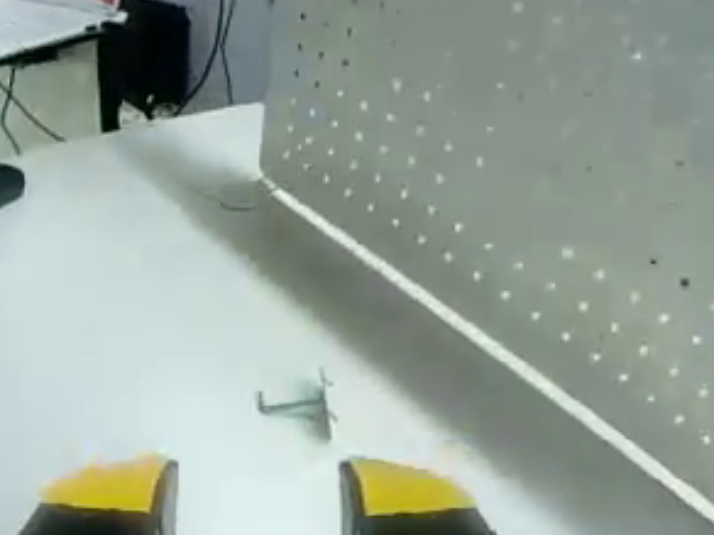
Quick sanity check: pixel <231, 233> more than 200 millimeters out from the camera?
yes

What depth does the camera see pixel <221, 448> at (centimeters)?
26.7

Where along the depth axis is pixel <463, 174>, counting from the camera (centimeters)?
34.1

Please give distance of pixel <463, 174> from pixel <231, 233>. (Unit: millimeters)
202

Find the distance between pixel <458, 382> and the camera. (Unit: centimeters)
34.6

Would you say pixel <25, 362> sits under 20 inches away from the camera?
yes

